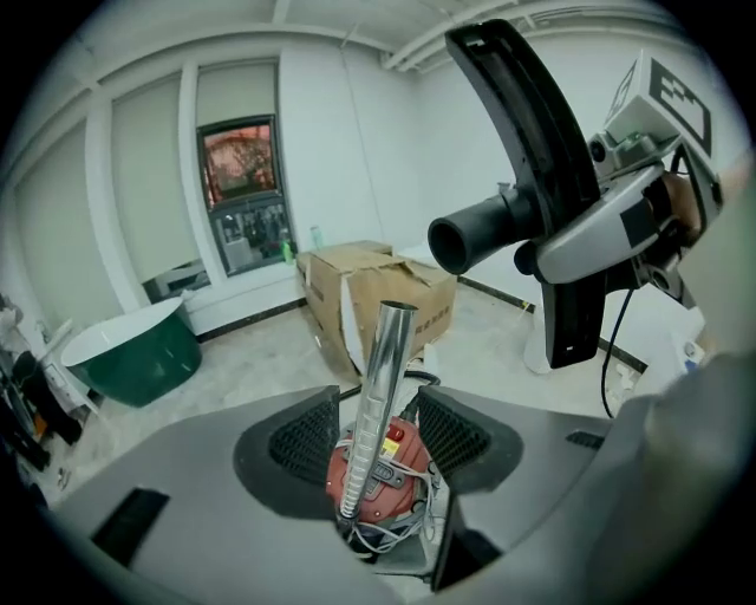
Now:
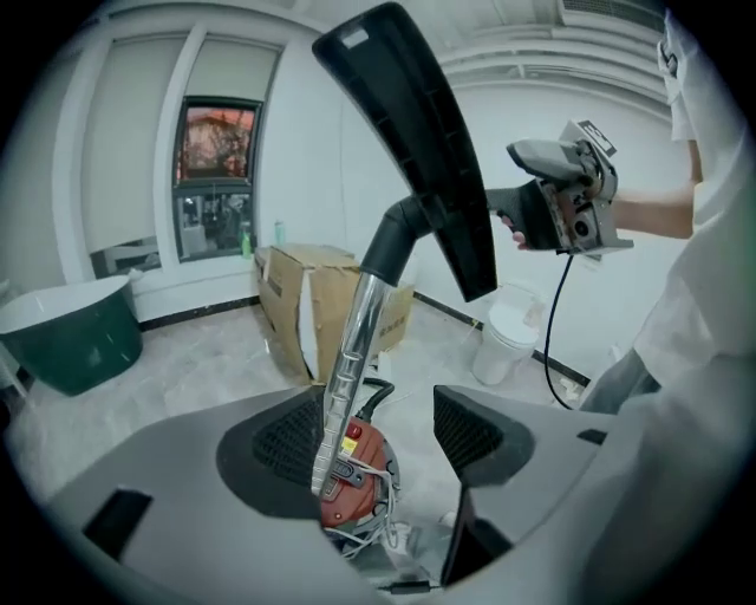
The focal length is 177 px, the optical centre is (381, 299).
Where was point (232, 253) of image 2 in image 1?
[275, 261]
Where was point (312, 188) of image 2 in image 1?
[339, 186]
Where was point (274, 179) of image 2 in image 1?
[301, 185]
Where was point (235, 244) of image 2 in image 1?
[278, 251]
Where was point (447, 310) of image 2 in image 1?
[495, 293]
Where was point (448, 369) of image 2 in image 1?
[497, 358]
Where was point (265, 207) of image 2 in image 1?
[297, 215]
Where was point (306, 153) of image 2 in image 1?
[326, 153]
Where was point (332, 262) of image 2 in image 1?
[368, 264]
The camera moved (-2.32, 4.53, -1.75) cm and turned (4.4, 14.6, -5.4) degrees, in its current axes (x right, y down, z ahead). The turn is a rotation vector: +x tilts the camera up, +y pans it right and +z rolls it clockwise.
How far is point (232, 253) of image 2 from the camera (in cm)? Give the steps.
Match in image 1: (275, 261)
Lens distortion: too large to triangulate
Estimated depth ≈ 137.9 cm
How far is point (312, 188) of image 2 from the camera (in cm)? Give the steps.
Match in image 1: (339, 186)
Lens distortion: too large to triangulate
Estimated depth ≈ 145.7 cm
